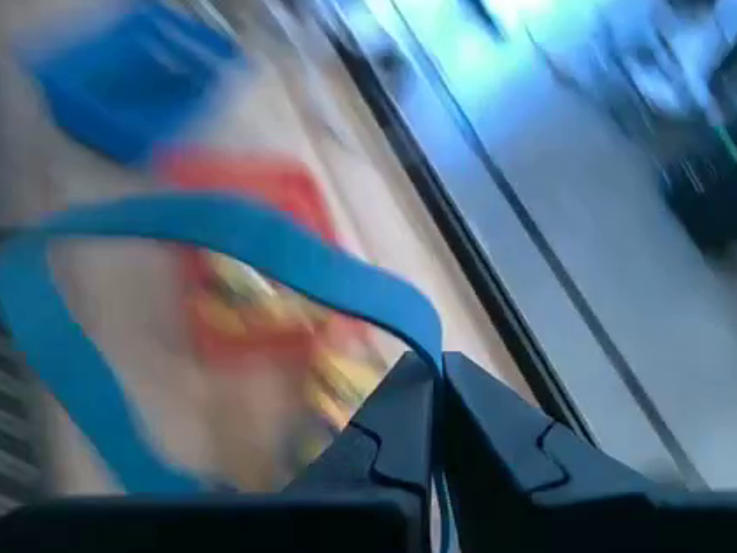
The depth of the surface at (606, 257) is 8.4 feet.
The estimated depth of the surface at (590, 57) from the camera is 10.7 feet.
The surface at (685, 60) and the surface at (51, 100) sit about 11.0 feet from each other.
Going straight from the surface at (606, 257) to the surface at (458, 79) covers 3.9 feet.
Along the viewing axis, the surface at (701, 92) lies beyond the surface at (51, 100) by 8.1 feet.
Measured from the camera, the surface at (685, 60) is 9.7 feet away.
